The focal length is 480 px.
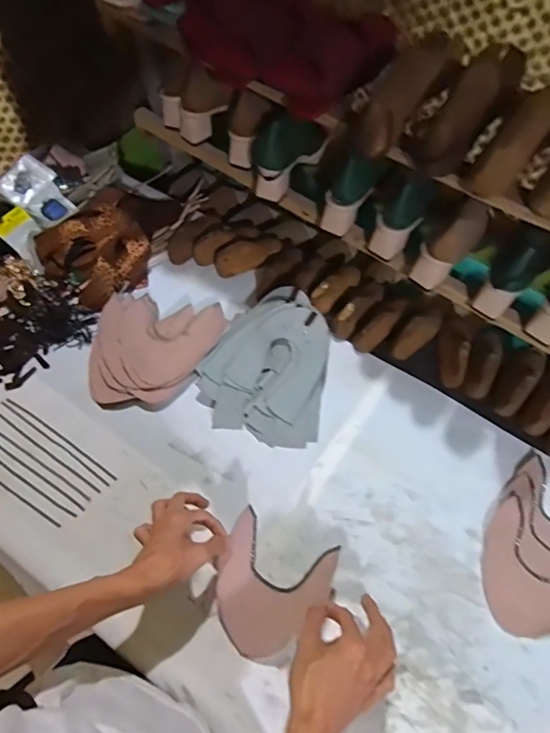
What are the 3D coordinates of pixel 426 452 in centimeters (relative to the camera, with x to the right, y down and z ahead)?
(23.7, 13.6, 74.9)

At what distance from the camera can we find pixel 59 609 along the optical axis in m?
0.439

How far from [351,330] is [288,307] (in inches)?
5.43

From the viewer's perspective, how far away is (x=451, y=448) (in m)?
0.752

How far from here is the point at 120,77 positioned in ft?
3.777

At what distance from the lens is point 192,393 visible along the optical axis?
788 mm

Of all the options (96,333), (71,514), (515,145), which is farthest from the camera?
(96,333)

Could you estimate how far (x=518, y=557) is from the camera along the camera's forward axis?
662 mm

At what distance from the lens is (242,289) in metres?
0.899

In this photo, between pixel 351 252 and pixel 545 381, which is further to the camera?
pixel 351 252

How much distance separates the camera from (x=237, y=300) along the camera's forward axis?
2.941 ft

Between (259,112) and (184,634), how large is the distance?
820mm

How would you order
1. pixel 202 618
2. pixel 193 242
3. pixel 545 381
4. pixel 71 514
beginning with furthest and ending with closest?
1. pixel 193 242
2. pixel 545 381
3. pixel 71 514
4. pixel 202 618

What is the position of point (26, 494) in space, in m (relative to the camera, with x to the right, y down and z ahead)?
(-0.378, 0.195, 0.712)

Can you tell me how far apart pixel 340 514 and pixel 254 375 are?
25.0 cm

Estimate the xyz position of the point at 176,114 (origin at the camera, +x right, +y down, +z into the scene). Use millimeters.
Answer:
(-189, -484, 919)

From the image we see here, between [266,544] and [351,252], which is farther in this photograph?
[351,252]

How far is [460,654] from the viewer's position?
607 mm

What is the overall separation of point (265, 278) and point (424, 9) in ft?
1.730

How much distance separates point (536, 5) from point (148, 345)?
2.621 ft

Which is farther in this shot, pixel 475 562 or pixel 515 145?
pixel 475 562

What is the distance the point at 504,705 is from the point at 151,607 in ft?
1.501

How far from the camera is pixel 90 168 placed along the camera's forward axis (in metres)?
0.980
